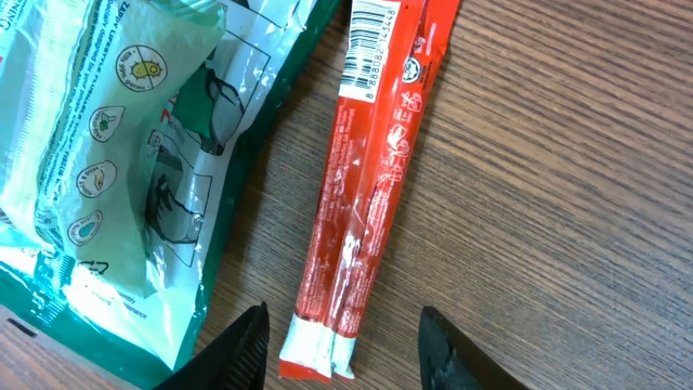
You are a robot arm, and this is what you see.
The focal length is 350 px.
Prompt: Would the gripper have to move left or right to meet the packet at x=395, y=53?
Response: It's right for the packet at x=395, y=53.

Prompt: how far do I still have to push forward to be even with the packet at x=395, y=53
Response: I'd say 1.8 in.

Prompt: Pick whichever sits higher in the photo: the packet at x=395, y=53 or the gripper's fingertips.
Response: The packet at x=395, y=53 is higher in the photo.

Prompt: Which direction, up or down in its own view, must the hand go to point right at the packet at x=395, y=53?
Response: Up, as the camera sees it.

